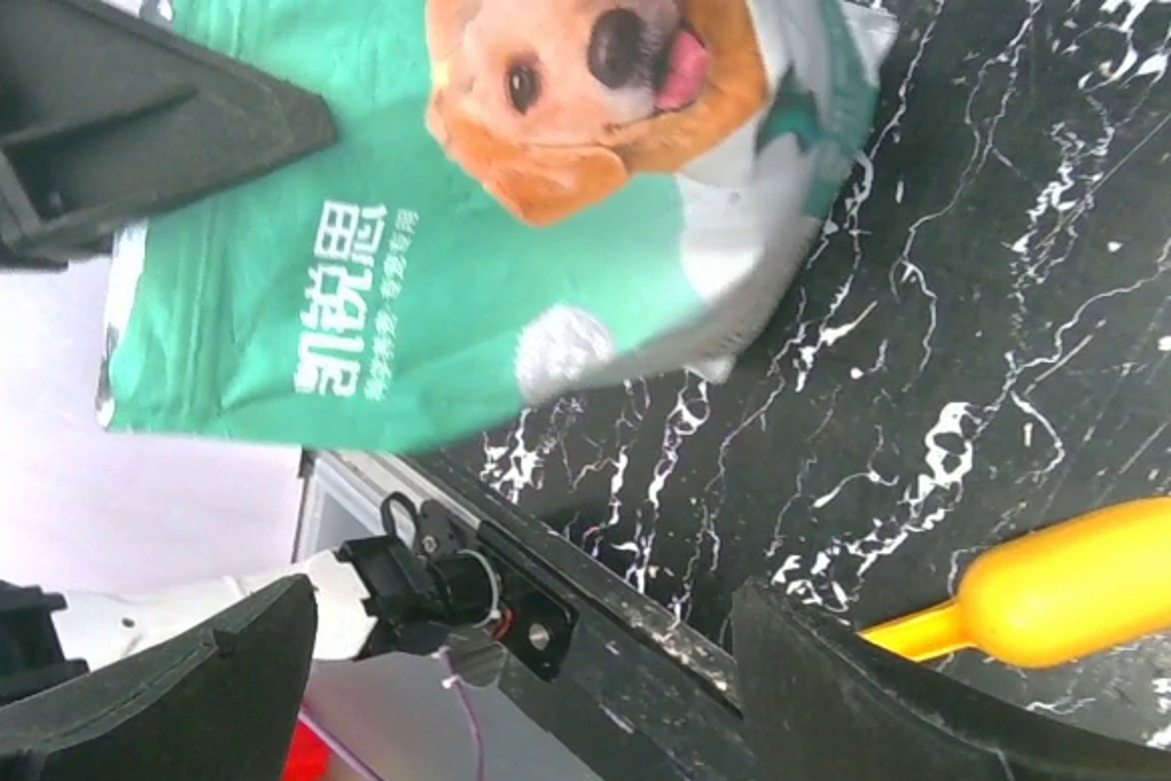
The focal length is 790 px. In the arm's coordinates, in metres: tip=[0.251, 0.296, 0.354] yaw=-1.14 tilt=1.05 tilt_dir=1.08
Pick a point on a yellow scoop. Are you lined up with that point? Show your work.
Yellow scoop: at (1075, 588)
Spot straight below the gripper: (1032, 484)
Error right in the picture ≈ 0.028 m
Error up in the picture ≈ -0.042 m
Picture right, in the arm's axes = (cos(yaw), sin(yaw)) = (cos(-1.14), sin(-1.14)) = (0.418, -0.909)
Picture up, in the arm's axes = (-sin(yaw), cos(yaw)) = (0.909, 0.418)
Move = error right · picture right + error up · picture up = 0.028 · (0.418, -0.909) + (-0.042) · (0.909, 0.418) = (-0.026, -0.043) m
New position = tip + move = (0.251, 0.296) + (-0.026, -0.043) = (0.225, 0.253) m
Distance to move = √((-0.026)² + (-0.043)²) = 0.050 m
Lined up (within 0.02 m)? 0.050 ≥ 0.02, so no
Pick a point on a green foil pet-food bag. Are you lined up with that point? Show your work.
Green foil pet-food bag: at (570, 192)
Spot straight below the gripper: (1032, 484)
Error right in the picture ≈ -0.072 m
Error up in the picture ≈ 0.104 m
Picture right, in the arm's axes = (cos(yaw), sin(yaw)) = (cos(-1.14), sin(-1.14)) = (0.418, -0.909)
Picture up, in the arm's axes = (-sin(yaw), cos(yaw)) = (0.909, 0.418)
Move = error right · picture right + error up · picture up = -0.072 · (0.418, -0.909) + 0.104 · (0.909, 0.418) = (0.064, 0.109) m
New position = tip + move = (0.251, 0.296) + (0.064, 0.109) = (0.315, 0.405) m
Distance to move = √(0.064² + 0.109²) = 0.126 m
Lined up (within 0.02 m)? 0.126 ≥ 0.02, so no
